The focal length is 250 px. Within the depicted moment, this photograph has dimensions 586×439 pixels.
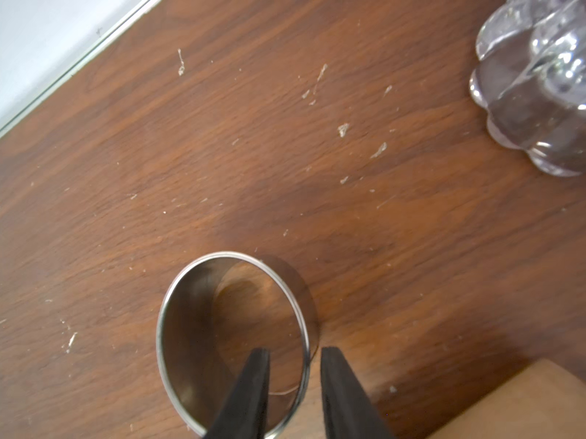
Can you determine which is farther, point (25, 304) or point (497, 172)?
point (25, 304)

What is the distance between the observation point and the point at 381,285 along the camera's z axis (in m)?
0.120

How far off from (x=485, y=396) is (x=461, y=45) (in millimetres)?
152

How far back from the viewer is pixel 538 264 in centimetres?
10.6

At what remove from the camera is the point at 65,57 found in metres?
0.227

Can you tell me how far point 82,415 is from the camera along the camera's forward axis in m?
0.157

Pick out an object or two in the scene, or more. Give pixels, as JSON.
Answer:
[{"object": "steel ring cutter", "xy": [186, 323]}]

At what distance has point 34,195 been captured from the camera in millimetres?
207

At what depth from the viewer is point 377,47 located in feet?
0.464

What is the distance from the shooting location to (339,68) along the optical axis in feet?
0.478

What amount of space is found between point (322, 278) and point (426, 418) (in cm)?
7.0

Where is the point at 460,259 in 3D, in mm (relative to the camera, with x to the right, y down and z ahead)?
(75, 17, 113)

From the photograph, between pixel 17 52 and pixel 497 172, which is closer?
pixel 497 172

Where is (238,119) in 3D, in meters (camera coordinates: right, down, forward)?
(-0.035, -0.061, 0.160)

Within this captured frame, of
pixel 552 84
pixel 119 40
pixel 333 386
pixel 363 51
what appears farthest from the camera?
pixel 119 40

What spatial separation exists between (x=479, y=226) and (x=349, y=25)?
0.411 ft

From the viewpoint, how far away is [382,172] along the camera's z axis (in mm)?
129

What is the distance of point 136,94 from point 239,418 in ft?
0.720
